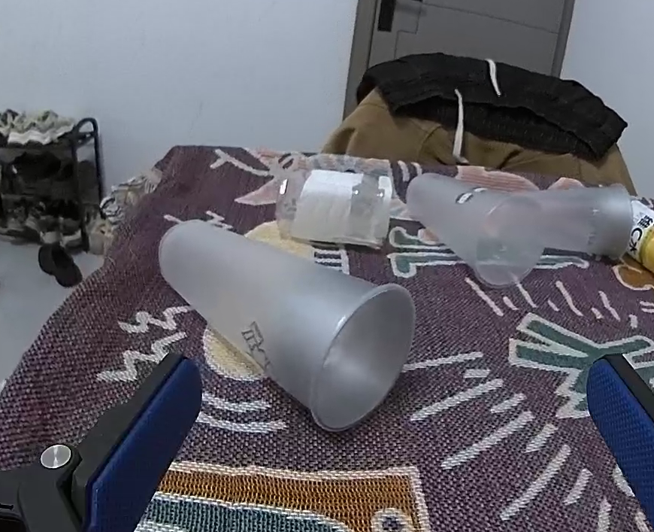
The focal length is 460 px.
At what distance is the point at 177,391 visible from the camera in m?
0.102

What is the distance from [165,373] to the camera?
0.101 metres

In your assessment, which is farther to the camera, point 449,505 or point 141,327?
point 141,327

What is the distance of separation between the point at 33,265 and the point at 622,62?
7.792 feet

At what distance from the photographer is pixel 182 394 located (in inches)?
4.09

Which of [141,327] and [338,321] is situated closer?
[338,321]

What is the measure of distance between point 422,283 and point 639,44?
141.1 cm

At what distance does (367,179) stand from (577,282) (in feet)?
0.772

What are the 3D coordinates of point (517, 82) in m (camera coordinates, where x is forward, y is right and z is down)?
(0.760, 0.350, -0.340)

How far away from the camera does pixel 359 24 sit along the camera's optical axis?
1571 millimetres

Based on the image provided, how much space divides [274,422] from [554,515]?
6.53 inches

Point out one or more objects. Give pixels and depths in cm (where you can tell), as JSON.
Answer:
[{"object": "patterned purple cloth", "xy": [463, 451], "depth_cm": 24.4}, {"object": "white-labelled clear cup", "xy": [337, 206]}, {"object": "shoe rack", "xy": [27, 171], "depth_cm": 159.9}, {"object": "frosted grey cup", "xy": [290, 309], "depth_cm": 23.8}]

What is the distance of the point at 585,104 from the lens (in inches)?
27.89

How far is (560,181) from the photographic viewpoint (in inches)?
22.59

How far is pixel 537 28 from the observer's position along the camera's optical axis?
1580 mm

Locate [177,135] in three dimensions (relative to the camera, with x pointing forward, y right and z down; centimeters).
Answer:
(177.3, -62.5, -51.6)

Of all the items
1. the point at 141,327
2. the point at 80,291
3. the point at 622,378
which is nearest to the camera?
the point at 622,378

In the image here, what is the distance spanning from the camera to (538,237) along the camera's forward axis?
0.388m
